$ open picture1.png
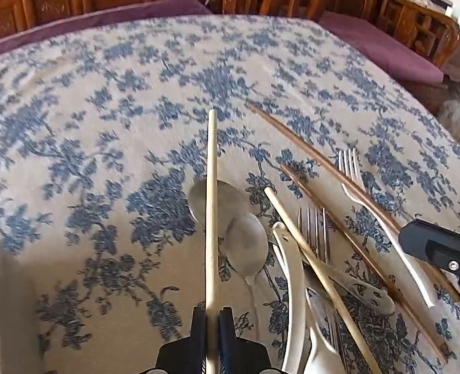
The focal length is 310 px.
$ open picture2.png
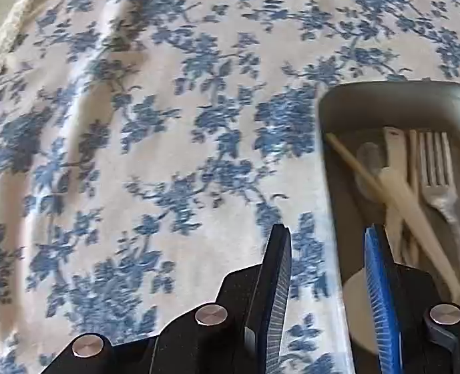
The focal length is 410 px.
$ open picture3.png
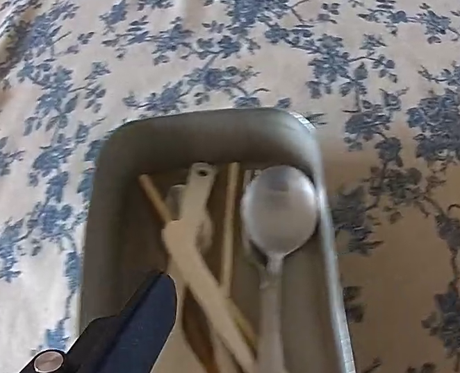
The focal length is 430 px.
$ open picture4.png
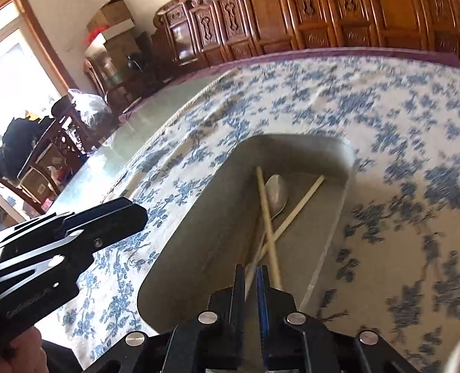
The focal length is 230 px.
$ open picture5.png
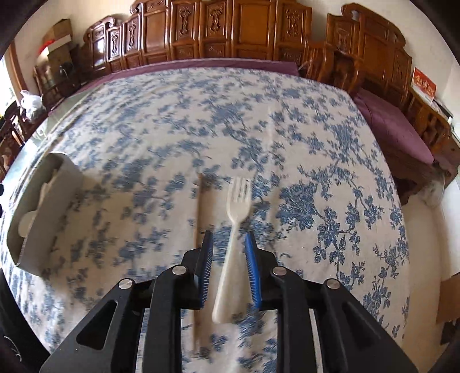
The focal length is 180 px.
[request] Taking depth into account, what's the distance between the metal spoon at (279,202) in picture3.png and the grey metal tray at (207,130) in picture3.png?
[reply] 6.0 centimetres
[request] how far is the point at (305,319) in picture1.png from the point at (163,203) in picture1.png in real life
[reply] 12.9 centimetres
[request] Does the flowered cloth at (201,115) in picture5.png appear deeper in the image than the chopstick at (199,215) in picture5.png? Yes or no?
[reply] Yes
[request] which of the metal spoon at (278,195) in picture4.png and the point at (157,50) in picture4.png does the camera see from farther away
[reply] The point at (157,50) in picture4.png
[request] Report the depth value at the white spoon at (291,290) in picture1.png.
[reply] 16.2 centimetres
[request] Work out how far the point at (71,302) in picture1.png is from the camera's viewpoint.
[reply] 16.3 centimetres
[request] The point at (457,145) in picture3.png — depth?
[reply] 26.3 centimetres
